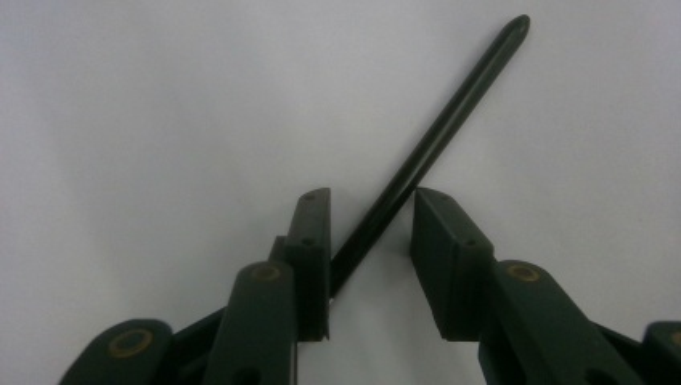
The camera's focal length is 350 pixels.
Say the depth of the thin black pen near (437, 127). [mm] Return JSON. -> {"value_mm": 105}
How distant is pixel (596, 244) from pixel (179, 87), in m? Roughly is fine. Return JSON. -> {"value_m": 0.14}
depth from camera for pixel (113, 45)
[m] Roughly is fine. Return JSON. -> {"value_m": 0.11}
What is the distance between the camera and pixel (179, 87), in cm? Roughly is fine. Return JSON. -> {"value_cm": 11}
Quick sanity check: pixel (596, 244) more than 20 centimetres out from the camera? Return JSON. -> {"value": false}
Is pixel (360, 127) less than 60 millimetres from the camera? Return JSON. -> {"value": false}
